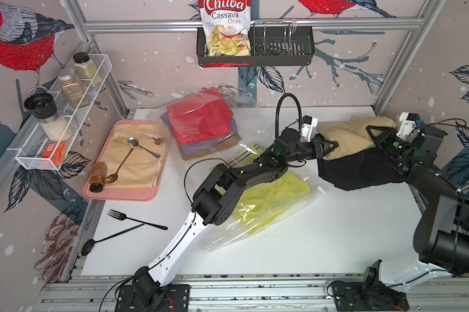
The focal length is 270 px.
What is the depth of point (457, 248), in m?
0.431
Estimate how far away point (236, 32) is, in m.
0.860
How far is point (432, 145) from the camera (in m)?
0.683
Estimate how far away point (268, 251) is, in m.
0.829
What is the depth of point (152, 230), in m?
0.883
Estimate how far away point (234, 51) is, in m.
0.886
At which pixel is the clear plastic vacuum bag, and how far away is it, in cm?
(198, 123), 105.9 cm
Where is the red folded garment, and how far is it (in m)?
(203, 115), 1.076 m
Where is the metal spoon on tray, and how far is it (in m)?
(135, 143), 1.095 m
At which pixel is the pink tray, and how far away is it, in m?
(130, 166), 1.033 m
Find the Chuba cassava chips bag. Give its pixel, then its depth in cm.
(226, 17), 83.8 cm
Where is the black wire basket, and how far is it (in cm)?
(273, 43), 109.4 cm
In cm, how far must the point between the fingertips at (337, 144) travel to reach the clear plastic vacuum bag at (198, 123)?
52.4
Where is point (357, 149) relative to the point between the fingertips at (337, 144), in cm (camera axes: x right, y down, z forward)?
6.2, 1.5, -1.1
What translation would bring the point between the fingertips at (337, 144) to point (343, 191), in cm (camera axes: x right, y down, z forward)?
3.8, 16.9, 4.9
